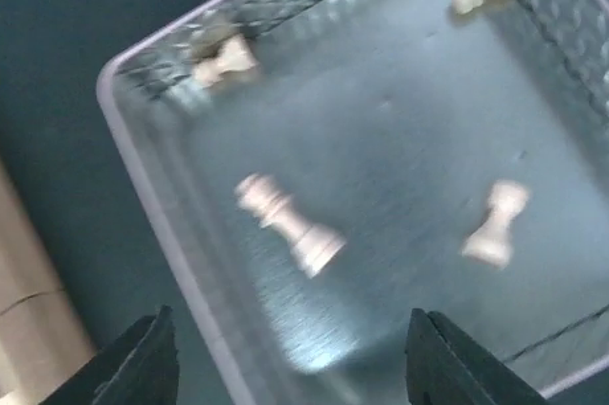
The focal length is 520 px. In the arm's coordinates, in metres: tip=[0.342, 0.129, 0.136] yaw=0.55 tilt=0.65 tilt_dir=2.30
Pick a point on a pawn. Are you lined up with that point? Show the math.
Pawn: pixel (489, 244)
Spot straight below the gripper: (329, 295)
Gap right in the picture ≈ 0.062 m
Gap up in the picture ≈ 0.021 m
Picture right, in the arm's axes = (cos(yaw), sin(yaw)) = (cos(0.55), sin(0.55)) = (0.853, 0.523)
Picture up, in the arm's axes = (-sin(yaw), cos(yaw)) = (-0.523, 0.853)
Move = gap right * picture right + gap up * picture up = 0.062 * (0.853, 0.523) + 0.021 * (-0.523, 0.853) = (0.042, 0.050) m
Goal = tip + move = (0.342, 0.129) + (0.042, 0.050) = (0.384, 0.179) m
Length of the move = sqrt(0.042^2 + 0.050^2) = 0.065 m
Lined up (within 0.02 m)? 0.065 >= 0.02, so no
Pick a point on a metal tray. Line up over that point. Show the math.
Metal tray: pixel (389, 106)
Spot straight below the gripper: (329, 295)
Gap right in the picture ≈ 0.028 m
Gap up in the picture ≈ 0.079 m
Picture right, in the arm's axes = (cos(yaw), sin(yaw)) = (cos(0.55), sin(0.55)) = (0.853, 0.523)
Picture up, in the arm's axes = (-sin(yaw), cos(yaw)) = (-0.523, 0.853)
Move = gap right * picture right + gap up * picture up = 0.028 * (0.853, 0.523) + 0.079 * (-0.523, 0.853) = (-0.017, 0.082) m
Goal = tip + move = (0.342, 0.129) + (-0.017, 0.082) = (0.325, 0.211) m
Length of the move = sqrt((-0.017)^2 + 0.082^2) = 0.084 m
Lined up before the move (within 0.02 m)? 0.084 >= 0.02, so no
